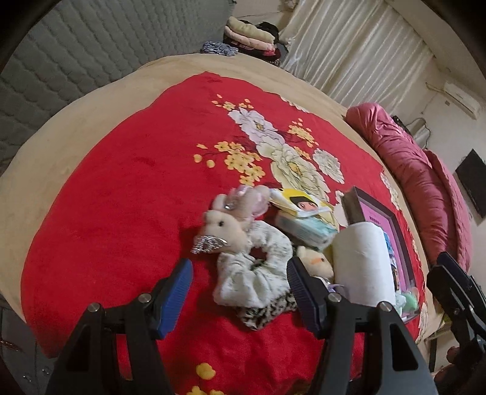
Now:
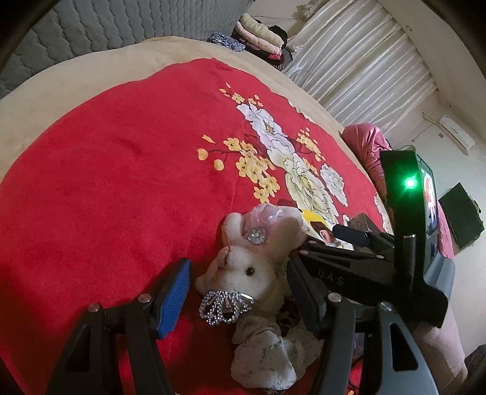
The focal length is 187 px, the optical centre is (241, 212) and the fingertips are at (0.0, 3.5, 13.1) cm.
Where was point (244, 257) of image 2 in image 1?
[217, 215]
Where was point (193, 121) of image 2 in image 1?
[189, 135]
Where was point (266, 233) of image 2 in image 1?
[238, 202]
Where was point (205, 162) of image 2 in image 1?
[200, 163]
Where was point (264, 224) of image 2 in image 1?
[236, 197]
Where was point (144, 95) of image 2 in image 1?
[149, 120]
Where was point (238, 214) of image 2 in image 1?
[224, 194]
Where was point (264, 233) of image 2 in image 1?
[236, 202]
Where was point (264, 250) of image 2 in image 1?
[235, 212]
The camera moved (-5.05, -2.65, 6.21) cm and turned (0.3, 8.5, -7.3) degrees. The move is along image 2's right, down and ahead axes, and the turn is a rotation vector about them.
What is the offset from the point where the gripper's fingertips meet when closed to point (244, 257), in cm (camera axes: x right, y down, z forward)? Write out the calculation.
Same point in image 1: (217, 215)
Lens distortion: small
With the camera's turn undone = (217, 215) rotated by (-0.3, -8.5, 7.3) degrees = (188, 211)
Parallax in x = 188 - 244 = -56 px
Pixels from centre = 188 - 241 = -53 px
Depth = (focal length * move right - pixels from centre * move ahead) / parallax = (187 * (-5.05) - (-53) * 6.21) / (-56) = (-944.35 - (-329.13)) / (-56) = -615.22 / (-56) = 11.0 cm
Right of the camera = (x - centre x) * depth / focal length = (244 - 241) * 11.0 / 187 = 0.2 cm
Down from the camera = (y - centre y) * depth / focal length = (257 - 212) * 11.0 / 187 = 2.6 cm
Offset = (right, down, depth) - fingertips = (0.2, 2.6, 11.0) - (0.0, 3.5, 13.1) = (0.2, -0.9, -2.1) cm
If I closed now, would that point be between the fingertips? maybe
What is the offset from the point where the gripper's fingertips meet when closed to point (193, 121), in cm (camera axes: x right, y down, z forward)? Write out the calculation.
Same point in image 1: (189, 135)
Lens distortion: large, but it mostly cancels out here
With the camera's turn undone = (189, 135) rotated by (-0.3, -8.5, 7.3) degrees = (169, 124)
Parallax in x = 169 - 193 = -24 px
Pixels from centre = 169 - 241 = -72 px
Depth = (focal length * move right - pixels from centre * move ahead) / parallax = (187 * (-5.05) - (-72) * 6.21) / (-24) = (-944.35 - (-447.12)) / (-24) = -497.23 / (-24) = 20.7 cm
Right of the camera ~ -6.0 cm
Down from the camera ~ -11.2 cm
Offset = (right, down, depth) - fingertips = (-6.0, -11.2, 20.7) - (0.0, 3.5, 13.1) = (-6.0, -14.7, 7.6) cm
If I closed now, would that point be between the fingertips? no
